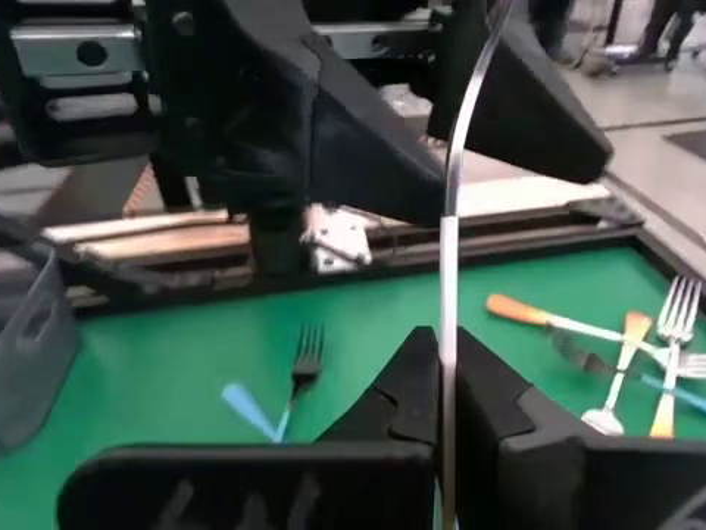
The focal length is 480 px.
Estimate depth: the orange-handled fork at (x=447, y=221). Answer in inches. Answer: That's 3.8 in.
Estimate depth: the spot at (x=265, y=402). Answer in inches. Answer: That's 14.0 in.
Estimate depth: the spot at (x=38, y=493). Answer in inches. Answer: That's 12.2 in.
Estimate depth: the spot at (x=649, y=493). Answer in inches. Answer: That's 1.3 in.
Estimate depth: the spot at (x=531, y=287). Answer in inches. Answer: That's 17.6 in.
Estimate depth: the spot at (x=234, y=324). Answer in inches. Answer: That's 16.8 in.
